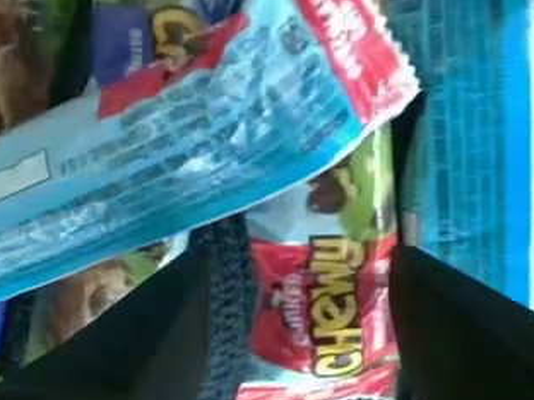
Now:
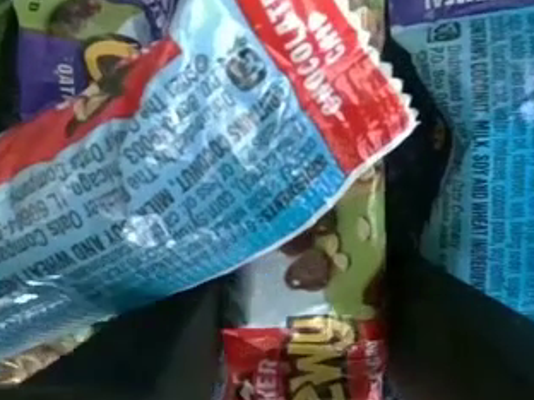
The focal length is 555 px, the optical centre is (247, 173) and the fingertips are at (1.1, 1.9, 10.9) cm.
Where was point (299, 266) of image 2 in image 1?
[317, 193]
